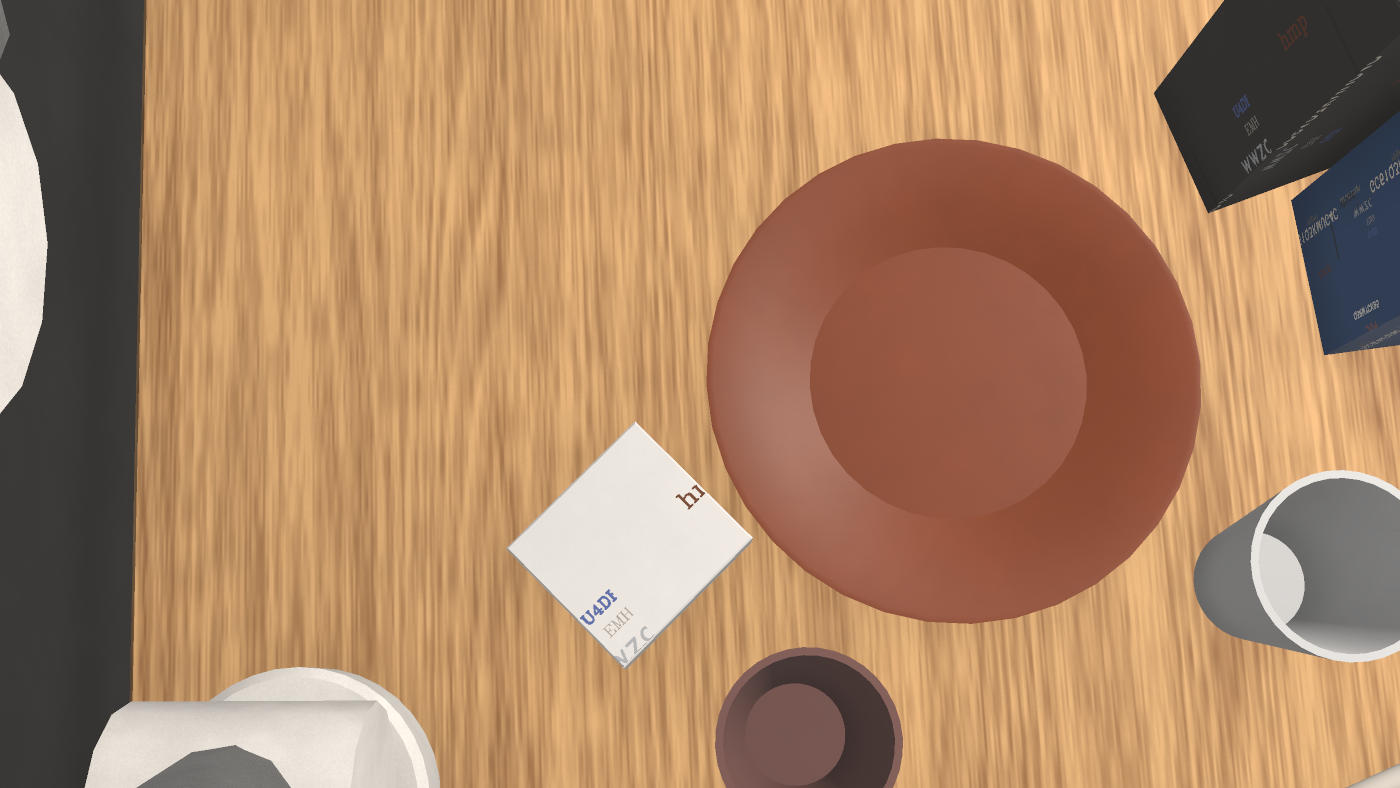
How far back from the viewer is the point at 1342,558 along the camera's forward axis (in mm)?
646

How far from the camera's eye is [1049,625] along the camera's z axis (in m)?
0.680

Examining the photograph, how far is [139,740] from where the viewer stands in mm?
552

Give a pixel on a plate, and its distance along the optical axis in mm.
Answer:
(953, 381), 696 mm

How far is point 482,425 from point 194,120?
7.86 inches

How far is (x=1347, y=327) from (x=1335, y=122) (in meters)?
0.100

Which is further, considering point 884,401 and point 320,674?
point 884,401

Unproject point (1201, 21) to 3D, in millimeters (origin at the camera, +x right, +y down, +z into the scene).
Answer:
(236, -175, 732)

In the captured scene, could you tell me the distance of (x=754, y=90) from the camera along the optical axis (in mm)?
726

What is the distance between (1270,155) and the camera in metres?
0.635

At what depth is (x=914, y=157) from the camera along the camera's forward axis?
0.701m

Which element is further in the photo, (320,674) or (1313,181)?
(1313,181)

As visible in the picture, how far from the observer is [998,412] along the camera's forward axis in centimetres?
69.4

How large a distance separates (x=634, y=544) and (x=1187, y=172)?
308 millimetres

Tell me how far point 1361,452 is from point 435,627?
41.9 cm

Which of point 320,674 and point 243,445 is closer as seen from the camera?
point 320,674

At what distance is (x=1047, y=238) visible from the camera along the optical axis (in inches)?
27.63

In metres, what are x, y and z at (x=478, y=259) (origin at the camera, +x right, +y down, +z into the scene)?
(-0.101, -0.062, 0.712)
